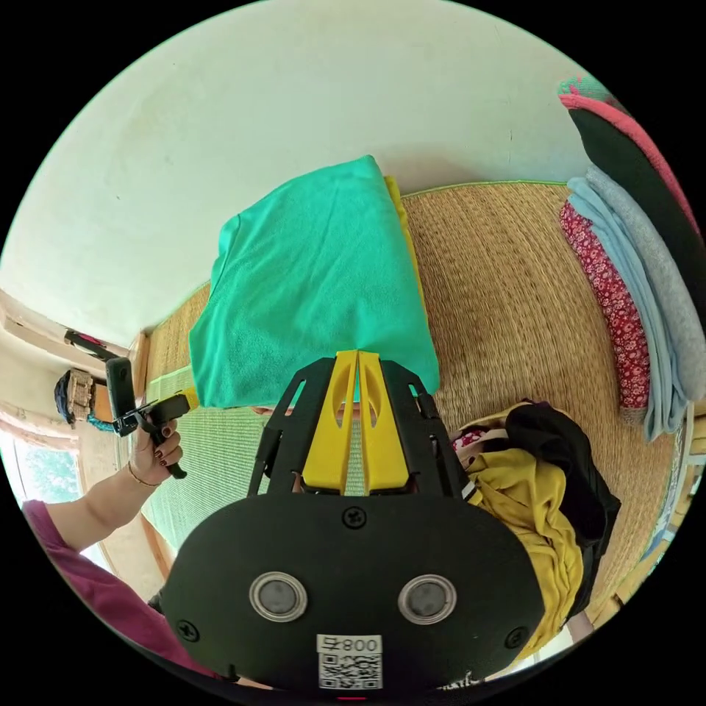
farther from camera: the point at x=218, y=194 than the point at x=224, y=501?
no

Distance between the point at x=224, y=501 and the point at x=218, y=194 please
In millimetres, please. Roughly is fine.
631 mm

